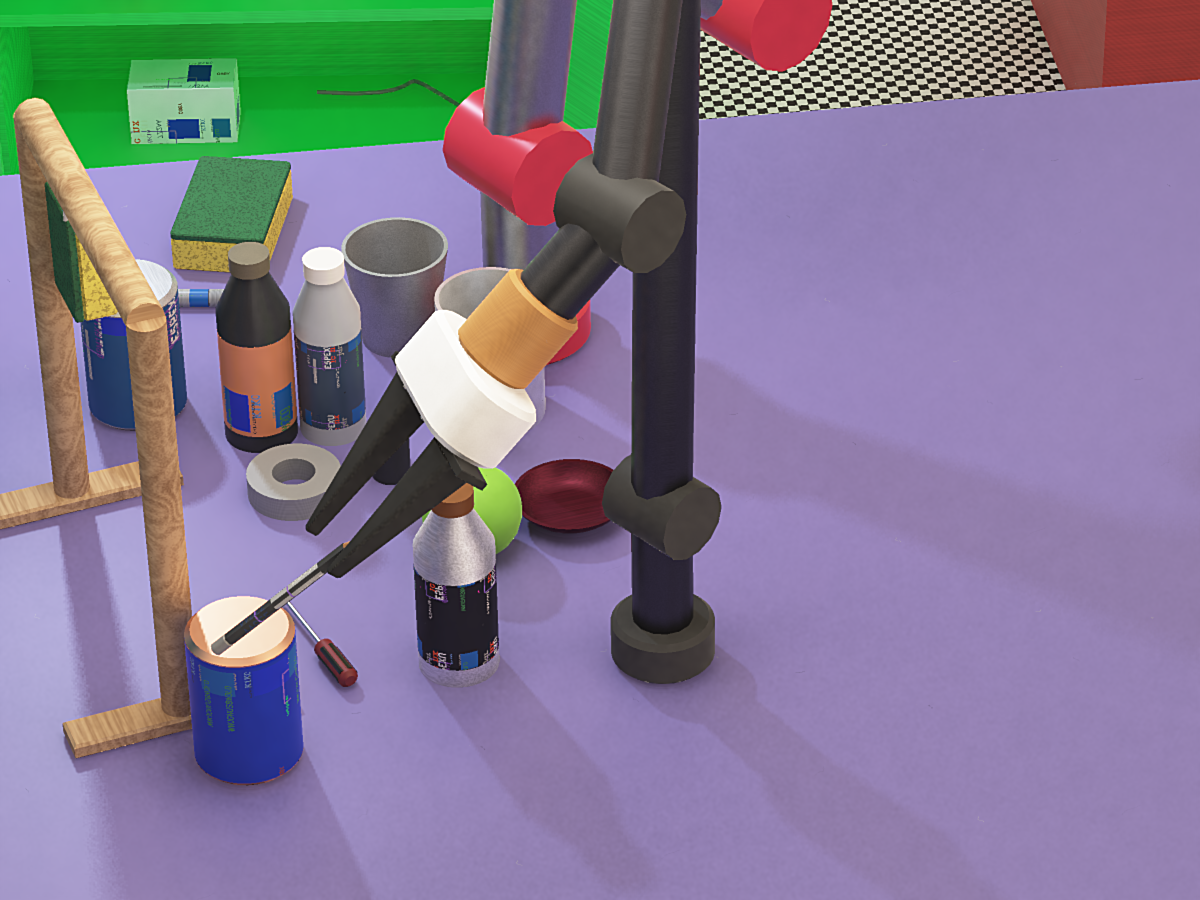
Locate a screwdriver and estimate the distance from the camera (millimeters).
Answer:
[330,655], 3131 millimeters

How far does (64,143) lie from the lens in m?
3.055

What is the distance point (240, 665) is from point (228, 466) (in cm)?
38.2

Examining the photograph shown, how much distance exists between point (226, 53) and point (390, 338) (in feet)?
5.642

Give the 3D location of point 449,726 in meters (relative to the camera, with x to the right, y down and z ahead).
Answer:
(-0.103, 0.189, 3.090)

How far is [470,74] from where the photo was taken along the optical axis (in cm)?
510.6

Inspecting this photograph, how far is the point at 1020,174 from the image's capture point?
11.935ft

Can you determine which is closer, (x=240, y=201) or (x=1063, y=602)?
(x=1063, y=602)

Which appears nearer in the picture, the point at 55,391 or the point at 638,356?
the point at 638,356

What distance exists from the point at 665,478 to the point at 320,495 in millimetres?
346

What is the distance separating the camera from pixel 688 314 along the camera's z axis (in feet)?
9.725

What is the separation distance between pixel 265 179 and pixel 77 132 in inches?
58.06

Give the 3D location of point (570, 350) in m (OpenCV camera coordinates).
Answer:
(-0.022, -0.076, 3.435)

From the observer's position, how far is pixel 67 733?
10.085 ft

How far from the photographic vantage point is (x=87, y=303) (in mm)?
3121

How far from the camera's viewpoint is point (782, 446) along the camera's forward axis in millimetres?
3345

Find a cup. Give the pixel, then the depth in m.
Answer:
(394, 278), 3.386 m

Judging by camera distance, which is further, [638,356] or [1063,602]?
[1063,602]

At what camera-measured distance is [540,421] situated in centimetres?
337.5
